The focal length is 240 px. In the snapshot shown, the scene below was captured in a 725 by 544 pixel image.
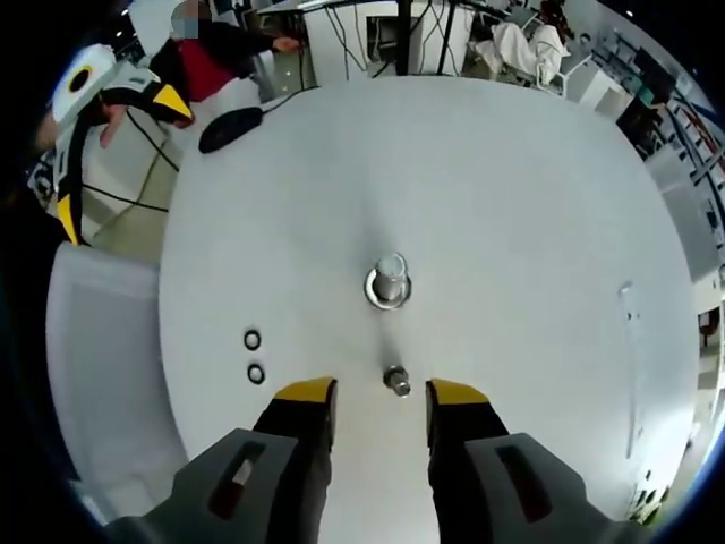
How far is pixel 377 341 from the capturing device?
188 millimetres

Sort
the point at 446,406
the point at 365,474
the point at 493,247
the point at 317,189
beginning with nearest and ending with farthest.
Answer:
the point at 446,406 → the point at 365,474 → the point at 493,247 → the point at 317,189

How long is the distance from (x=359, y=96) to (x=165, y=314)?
384 mm

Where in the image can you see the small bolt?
(397,380)

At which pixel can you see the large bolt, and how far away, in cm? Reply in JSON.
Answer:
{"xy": [387, 280], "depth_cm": 13.8}

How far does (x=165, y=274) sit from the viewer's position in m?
0.211

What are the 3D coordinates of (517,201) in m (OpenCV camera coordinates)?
(0.165, -0.085, 0.225)

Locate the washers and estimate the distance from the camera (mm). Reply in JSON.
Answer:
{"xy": [252, 339], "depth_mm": 189}

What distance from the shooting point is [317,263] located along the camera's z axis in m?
0.208

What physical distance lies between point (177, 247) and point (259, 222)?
122mm

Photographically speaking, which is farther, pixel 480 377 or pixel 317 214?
pixel 317 214

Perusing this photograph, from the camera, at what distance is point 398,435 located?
0.164 meters

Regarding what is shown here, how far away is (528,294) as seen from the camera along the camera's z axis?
0.196m

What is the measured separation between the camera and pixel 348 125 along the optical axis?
26.0 cm

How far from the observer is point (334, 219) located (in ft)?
0.722

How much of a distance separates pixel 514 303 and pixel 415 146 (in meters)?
0.200

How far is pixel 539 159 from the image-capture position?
24.8 centimetres

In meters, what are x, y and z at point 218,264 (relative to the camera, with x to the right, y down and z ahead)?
(-0.155, -0.013, 0.211)

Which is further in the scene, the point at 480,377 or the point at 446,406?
the point at 480,377

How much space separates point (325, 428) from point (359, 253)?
0.157m
